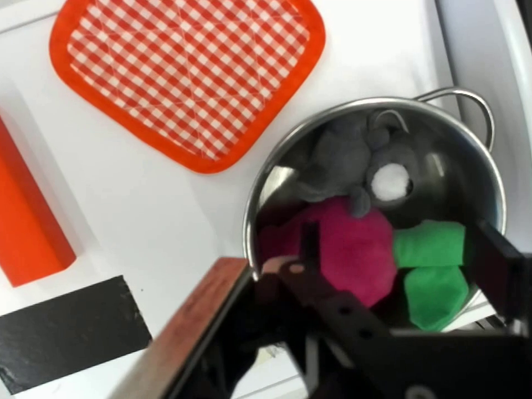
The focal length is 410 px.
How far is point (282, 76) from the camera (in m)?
0.218
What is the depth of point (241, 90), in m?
0.217
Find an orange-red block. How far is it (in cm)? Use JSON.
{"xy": [14, 193], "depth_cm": 20.2}
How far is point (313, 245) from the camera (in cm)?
14.0
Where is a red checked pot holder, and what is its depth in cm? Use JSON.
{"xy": [192, 72], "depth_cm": 21.1}
